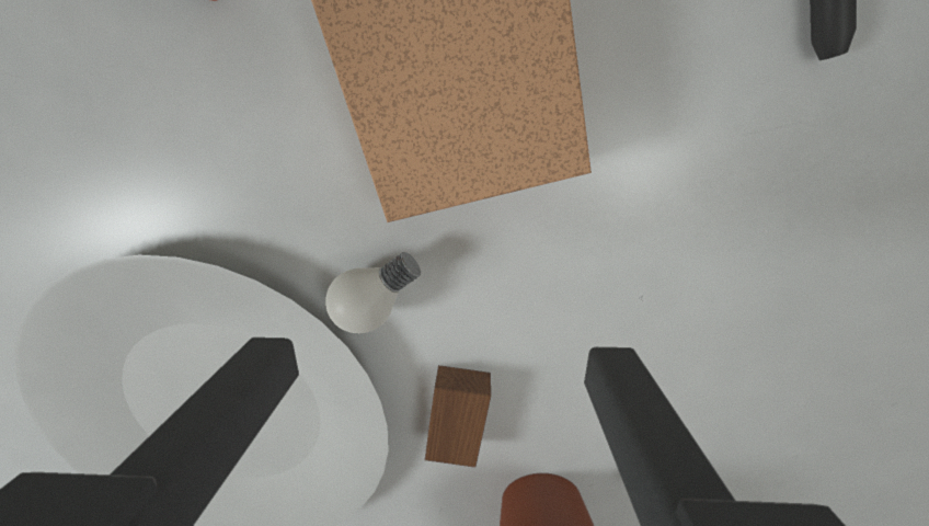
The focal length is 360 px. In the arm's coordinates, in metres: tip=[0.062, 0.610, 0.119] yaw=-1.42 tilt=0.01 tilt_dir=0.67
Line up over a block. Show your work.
Block: at (458, 415)
Going straight down, the gripper lands at: (456, 261)
Gap right in the picture ≈ 0.002 m
Gap up in the picture ≈ -0.080 m
Picture right, in the arm's axes = (cos(yaw), sin(yaw)) = (cos(-1.42), sin(-1.42)) = (0.150, -0.989)
Picture up, in the arm's axes = (-sin(yaw), cos(yaw)) = (0.989, 0.150)
Move = gap right * picture right + gap up * picture up = 0.002 * (0.150, -0.989) + (-0.080) * (0.989, 0.150) = (-0.079, -0.014) m
Goal = tip + move = (0.062, 0.610) + (-0.079, -0.014) = (-0.017, 0.596) m
Distance to move = sqrt((-0.079)^2 + (-0.014)^2) = 0.080 m
Lined up already (within 0.02 m)? 0.080 >= 0.02, so no
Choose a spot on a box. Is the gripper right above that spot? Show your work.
Box: at (458, 96)
Going straight down, the gripper lands at: (456, 261)
Gap right in the picture ≈ 0.002 m
Gap up in the picture ≈ 0.073 m
Picture right, in the arm's axes = (cos(yaw), sin(yaw)) = (cos(-1.42), sin(-1.42)) = (0.150, -0.989)
Picture up, in the arm's axes = (-sin(yaw), cos(yaw)) = (0.989, 0.150)
Move = gap right * picture right + gap up * picture up = 0.002 * (0.150, -0.989) + 0.073 * (0.989, 0.150) = (0.072, 0.009) m
Goal = tip + move = (0.062, 0.610) + (0.072, 0.009) = (0.134, 0.619) m
Distance to move = sqrt(0.072^2 + 0.009^2) = 0.073 m
Lined up (within 0.02 m)? 0.073 >= 0.02, so no
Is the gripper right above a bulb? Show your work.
Bulb: at (369, 294)
Going straight down, the gripper lands at: (456, 261)
Gap right in the picture ≈ -0.036 m
Gap up in the picture ≈ -0.007 m
Picture right, in the arm's axes = (cos(yaw), sin(yaw)) = (cos(-1.42), sin(-1.42)) = (0.150, -0.989)
Picture up, in the arm's axes = (-sin(yaw), cos(yaw)) = (0.989, 0.150)
Move = gap right * picture right + gap up * picture up = -0.036 * (0.150, -0.989) + (-0.007) * (0.989, 0.150) = (-0.012, 0.035) m
Goal = tip + move = (0.062, 0.610) + (-0.012, 0.035) = (0.050, 0.645) m
Distance to move = sqrt((-0.012)^2 + 0.035^2) = 0.037 m
Lined up (within 0.02 m)? 0.037 >= 0.02, so no
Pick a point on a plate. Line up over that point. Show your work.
Plate: at (168, 342)
Going straight down, the gripper lands at: (456, 261)
Gap right in the picture ≈ -0.159 m
Gap up in the picture ≈ -0.051 m
Picture right, in the arm's axes = (cos(yaw), sin(yaw)) = (cos(-1.42), sin(-1.42)) = (0.150, -0.989)
Picture up, in the arm's axes = (-sin(yaw), cos(yaw)) = (0.989, 0.150)
Move = gap right * picture right + gap up * picture up = -0.159 * (0.150, -0.989) + (-0.051) * (0.989, 0.150) = (-0.074, 0.150) m
Goal = tip + move = (0.062, 0.610) + (-0.074, 0.150) = (-0.012, 0.760) m
Distance to move = sqrt((-0.074)^2 + 0.150^2) = 0.167 m
Lined up already (within 0.02 m)? 0.167 >= 0.02, so no
